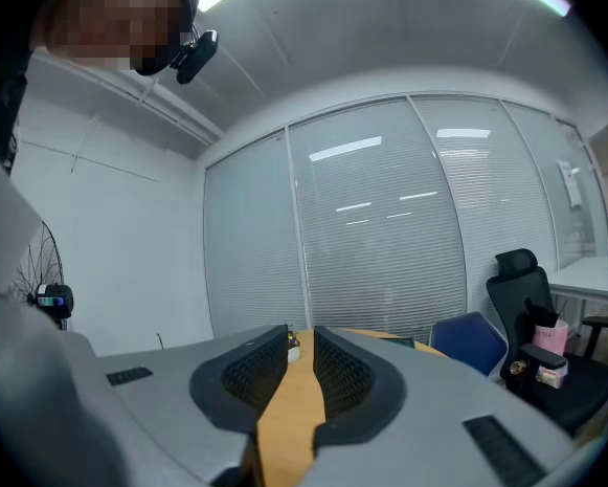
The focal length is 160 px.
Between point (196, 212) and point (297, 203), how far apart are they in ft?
4.324

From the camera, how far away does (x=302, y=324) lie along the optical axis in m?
1.100

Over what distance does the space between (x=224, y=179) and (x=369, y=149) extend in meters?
1.447

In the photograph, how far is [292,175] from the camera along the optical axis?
124.3 centimetres

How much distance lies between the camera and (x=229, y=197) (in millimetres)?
1486

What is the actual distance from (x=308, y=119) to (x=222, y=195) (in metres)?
1.135

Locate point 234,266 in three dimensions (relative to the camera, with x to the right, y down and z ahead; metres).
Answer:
(-0.638, 0.211, 1.376)

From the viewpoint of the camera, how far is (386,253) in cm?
95.6

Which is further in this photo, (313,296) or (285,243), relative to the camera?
(285,243)

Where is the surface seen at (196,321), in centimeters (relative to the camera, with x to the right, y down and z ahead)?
(-119.7, 85.5, 143.3)

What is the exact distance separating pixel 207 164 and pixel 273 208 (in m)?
1.230

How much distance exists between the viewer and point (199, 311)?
1494 millimetres

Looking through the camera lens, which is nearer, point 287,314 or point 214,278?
point 287,314

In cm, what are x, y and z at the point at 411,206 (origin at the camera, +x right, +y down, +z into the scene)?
(71.2, -24.6, 91.9)

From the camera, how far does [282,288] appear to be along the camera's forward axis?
1187 millimetres

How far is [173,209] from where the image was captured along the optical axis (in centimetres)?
148.0

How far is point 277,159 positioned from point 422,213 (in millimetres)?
1226

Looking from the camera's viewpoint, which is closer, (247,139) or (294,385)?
(294,385)

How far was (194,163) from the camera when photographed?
181.4 centimetres

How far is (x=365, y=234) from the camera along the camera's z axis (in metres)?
1.015

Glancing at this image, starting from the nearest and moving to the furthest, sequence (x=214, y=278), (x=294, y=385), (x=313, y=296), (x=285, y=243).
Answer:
(x=294, y=385), (x=313, y=296), (x=285, y=243), (x=214, y=278)

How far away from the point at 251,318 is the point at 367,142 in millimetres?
1734

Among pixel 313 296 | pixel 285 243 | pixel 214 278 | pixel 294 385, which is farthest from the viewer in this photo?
pixel 214 278
